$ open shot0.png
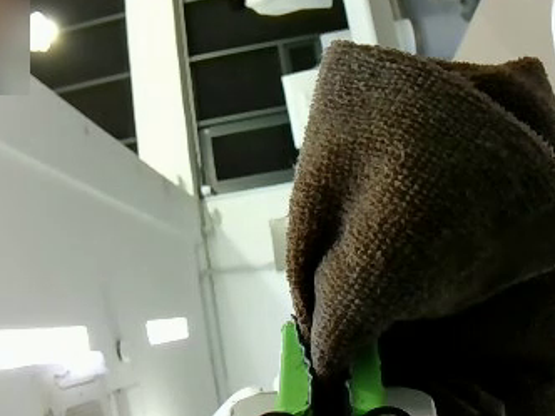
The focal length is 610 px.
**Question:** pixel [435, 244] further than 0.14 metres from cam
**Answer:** No.

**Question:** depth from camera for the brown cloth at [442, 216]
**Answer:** The camera is separated from the brown cloth at [442, 216] by 0.11 metres.

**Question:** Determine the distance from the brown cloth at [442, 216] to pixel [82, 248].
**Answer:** The 3D distance between the brown cloth at [442, 216] and pixel [82, 248] comes to 3.70 metres.

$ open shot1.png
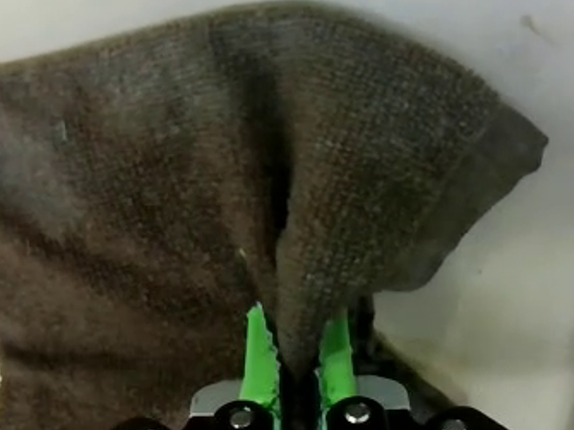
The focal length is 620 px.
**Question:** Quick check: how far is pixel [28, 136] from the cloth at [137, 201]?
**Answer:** The 3D distance between pixel [28, 136] and the cloth at [137, 201] comes to 0.03 metres.

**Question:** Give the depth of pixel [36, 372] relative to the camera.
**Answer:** Seen from the camera, pixel [36, 372] lies at a depth of 0.17 metres.

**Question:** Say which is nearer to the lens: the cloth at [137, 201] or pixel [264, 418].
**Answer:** Between the cloth at [137, 201] and pixel [264, 418], the one more in the foreground is pixel [264, 418].

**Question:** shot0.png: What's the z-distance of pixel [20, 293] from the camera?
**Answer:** The distance between the lens and pixel [20, 293] is 2.82 metres.

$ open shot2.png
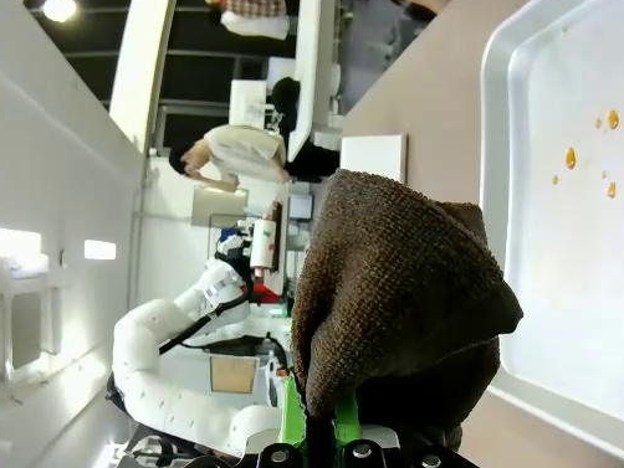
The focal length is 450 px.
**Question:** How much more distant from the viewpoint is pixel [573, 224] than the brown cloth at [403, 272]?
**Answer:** Measured from the camera, pixel [573, 224] sits behind the brown cloth at [403, 272] by 0.22 metres.

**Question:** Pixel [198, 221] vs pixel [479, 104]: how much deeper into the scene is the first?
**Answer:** How much farther pixel [198, 221] is than pixel [479, 104] from the camera: 5.45 metres.

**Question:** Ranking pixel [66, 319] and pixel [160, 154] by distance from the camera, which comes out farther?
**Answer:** Of pixel [66, 319] and pixel [160, 154], the more distant from the viewpoint is pixel [160, 154].

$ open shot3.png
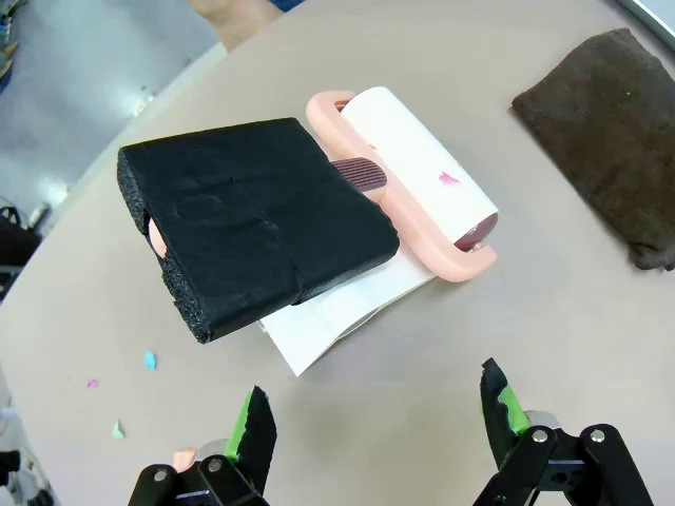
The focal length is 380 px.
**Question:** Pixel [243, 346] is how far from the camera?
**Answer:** Pixel [243, 346] sits 0.25 metres from the camera.

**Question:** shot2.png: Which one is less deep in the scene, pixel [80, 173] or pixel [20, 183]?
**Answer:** Comparing pixel [80, 173] and pixel [20, 183], the smaller distance from the camera belongs to pixel [20, 183].

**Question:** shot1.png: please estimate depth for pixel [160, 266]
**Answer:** The distance between the lens and pixel [160, 266] is 0.15 metres.

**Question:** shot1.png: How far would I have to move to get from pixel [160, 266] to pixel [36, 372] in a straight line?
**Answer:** The distance of pixel [160, 266] from pixel [36, 372] is about 0.06 metres.

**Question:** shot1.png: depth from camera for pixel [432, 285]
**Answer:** Looking through the camera, pixel [432, 285] is about 0.16 metres away.

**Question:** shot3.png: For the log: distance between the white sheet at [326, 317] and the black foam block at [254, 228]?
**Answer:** Measured in 3D, the distance from the white sheet at [326, 317] to the black foam block at [254, 228] is 0.08 metres.

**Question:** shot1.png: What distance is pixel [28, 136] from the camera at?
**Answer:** Pixel [28, 136] appears at a camera distance of 0.15 metres.

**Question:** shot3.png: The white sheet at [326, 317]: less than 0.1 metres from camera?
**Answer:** No.

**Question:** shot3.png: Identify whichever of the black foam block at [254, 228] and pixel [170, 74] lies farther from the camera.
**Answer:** Checking the black foam block at [254, 228] against pixel [170, 74], the farther from the camera turns out to be pixel [170, 74].

